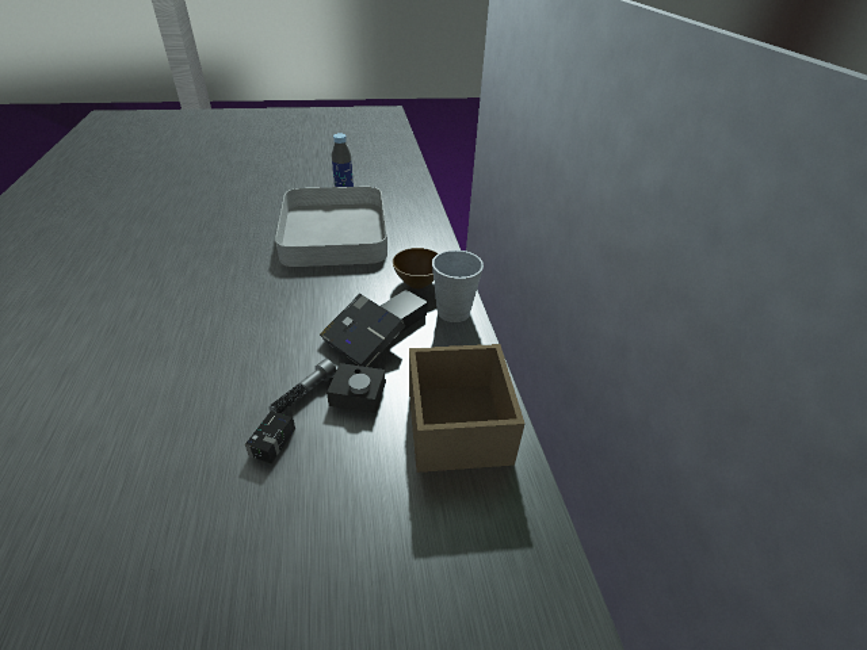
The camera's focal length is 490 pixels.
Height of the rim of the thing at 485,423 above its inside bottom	82 mm
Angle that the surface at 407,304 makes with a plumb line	89 deg
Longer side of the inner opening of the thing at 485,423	132 mm
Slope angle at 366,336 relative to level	22 deg
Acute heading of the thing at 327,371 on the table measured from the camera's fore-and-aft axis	34 deg
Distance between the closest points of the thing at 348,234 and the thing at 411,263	60 mm
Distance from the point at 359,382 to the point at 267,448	155 mm
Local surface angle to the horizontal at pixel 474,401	0 deg
